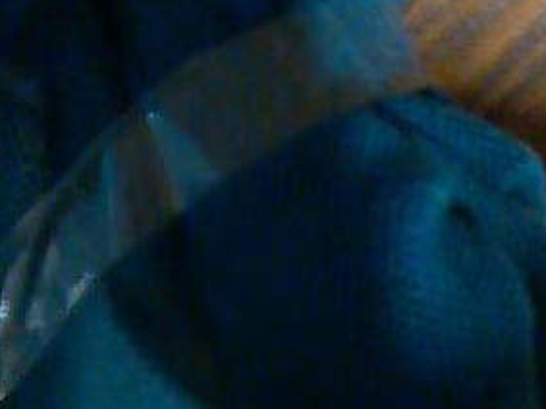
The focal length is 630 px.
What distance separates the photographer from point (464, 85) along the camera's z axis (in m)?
0.100

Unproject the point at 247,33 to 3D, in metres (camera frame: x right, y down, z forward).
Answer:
(-0.004, -0.026, 0.097)

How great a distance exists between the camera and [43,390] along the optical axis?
0.083m

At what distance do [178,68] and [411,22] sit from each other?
3.9 cm

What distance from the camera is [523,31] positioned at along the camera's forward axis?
94 millimetres

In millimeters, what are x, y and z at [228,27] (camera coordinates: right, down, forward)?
(-7, -27, 98)

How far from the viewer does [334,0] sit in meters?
0.098

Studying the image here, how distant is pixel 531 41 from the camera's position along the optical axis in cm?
9.4

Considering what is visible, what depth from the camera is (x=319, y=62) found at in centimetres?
9.5

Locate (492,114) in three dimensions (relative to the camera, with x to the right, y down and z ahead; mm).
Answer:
(36, -14, 99)

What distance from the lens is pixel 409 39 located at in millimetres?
102

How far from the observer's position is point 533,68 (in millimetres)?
95

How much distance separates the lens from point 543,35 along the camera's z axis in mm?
93
